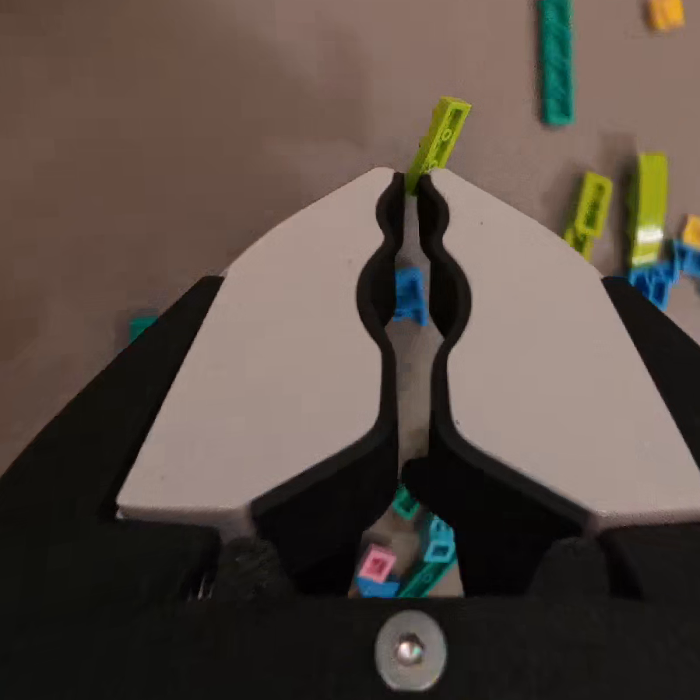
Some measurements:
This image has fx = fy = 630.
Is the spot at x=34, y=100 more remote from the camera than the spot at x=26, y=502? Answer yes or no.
yes
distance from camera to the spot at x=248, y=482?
0.073 m
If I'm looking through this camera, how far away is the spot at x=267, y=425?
0.078 m
